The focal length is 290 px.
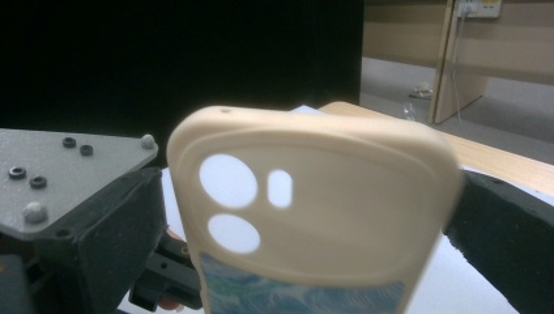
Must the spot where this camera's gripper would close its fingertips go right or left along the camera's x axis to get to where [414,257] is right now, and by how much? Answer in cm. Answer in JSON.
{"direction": "right", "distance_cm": 3.0}

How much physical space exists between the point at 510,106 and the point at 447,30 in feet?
2.447

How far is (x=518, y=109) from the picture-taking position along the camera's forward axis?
5.581 feet

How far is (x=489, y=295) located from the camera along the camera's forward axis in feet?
0.766

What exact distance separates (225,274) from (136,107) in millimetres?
818

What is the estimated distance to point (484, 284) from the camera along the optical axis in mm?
241

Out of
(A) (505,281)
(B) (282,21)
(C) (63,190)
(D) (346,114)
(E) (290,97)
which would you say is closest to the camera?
(A) (505,281)

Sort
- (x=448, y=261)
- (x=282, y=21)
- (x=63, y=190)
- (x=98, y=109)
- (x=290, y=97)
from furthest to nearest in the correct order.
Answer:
(x=290, y=97), (x=282, y=21), (x=98, y=109), (x=448, y=261), (x=63, y=190)

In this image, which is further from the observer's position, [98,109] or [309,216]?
[98,109]

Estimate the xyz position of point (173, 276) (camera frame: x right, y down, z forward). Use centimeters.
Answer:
(-5.5, 6.3, 14.9)

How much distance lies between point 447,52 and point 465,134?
452mm

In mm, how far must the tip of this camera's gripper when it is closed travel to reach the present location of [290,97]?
1357

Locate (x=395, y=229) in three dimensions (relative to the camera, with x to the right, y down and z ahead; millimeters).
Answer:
(32, 20, 77)

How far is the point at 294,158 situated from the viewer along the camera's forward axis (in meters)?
0.075

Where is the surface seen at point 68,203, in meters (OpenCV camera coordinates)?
(-0.069, 0.015, 0.093)

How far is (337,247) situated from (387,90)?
2308 millimetres

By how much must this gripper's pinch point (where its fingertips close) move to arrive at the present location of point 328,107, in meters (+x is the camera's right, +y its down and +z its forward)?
(0.103, -0.113, 0.501)

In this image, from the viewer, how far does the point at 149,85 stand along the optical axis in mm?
818

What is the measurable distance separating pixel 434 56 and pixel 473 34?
0.207 meters

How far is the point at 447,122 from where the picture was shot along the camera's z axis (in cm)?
169.0

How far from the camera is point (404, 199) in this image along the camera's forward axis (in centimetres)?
7.4

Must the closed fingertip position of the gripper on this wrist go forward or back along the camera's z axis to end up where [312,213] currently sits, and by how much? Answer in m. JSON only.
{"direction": "back", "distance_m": 0.034}

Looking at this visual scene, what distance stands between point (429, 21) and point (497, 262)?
1.738m

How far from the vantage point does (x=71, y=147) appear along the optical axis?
11.0cm

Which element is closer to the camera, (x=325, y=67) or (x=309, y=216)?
(x=309, y=216)

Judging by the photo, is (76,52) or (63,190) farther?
(76,52)

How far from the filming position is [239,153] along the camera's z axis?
0.077m
